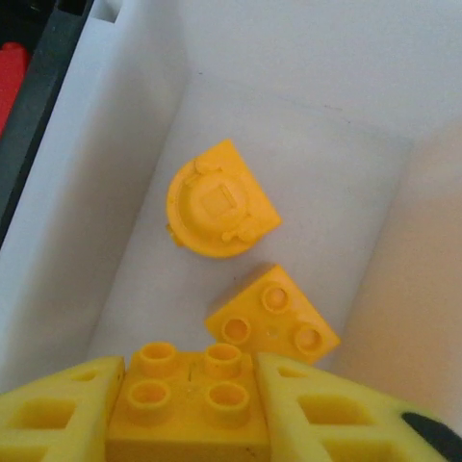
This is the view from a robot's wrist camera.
Operator: Relative to the yellow brick near (188, 406), is the white container near (352, 106) on the left or the right in the image?
Robot: Right.
Operator: what move in the camera's directions, left/right, up/down and forward/back, gets the yellow lego near (219, 211) to where the white container near (352, 106) is? Answer in millimetres.
Robot: Right 55 millimeters, up 43 millimeters, forward 30 millimeters.
Operator: Quick check: is the yellow lego near (219, 211) more than 20 millimeters wide? Answer yes or no.
Robot: Yes.
Operator: In camera depth, does carrying the white container near (352, 106) to the yellow brick near (188, 406) take it farther from the lens or closer to the lens?
Robot: Closer.
Operator: Looking from the yellow brick near (188, 406) in the image, is the yellow lego near (219, 211) up or down?
Robot: Up.
